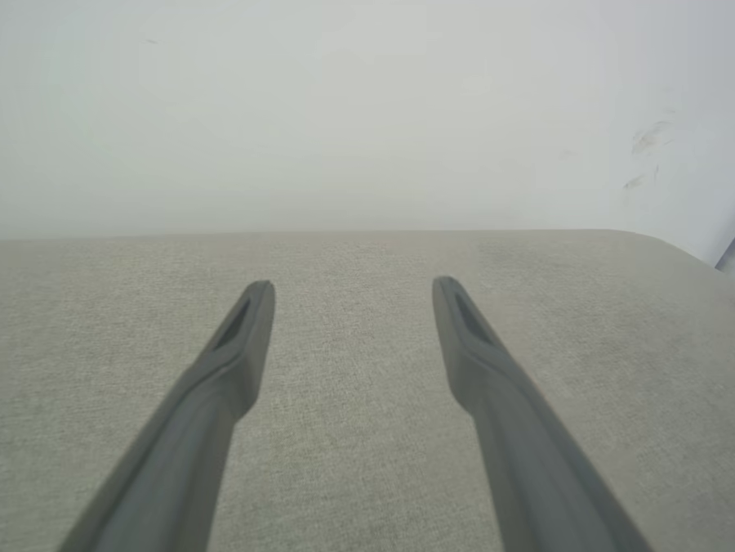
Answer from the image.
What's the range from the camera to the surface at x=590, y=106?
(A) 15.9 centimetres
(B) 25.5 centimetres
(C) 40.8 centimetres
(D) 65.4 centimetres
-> (D)
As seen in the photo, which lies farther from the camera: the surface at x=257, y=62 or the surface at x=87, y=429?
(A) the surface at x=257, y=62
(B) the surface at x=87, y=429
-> (A)
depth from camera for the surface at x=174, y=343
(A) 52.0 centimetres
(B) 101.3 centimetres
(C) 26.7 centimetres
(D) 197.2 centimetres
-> (C)
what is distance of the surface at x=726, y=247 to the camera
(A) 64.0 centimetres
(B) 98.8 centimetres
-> (B)
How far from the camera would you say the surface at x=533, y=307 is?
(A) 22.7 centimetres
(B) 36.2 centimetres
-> (B)
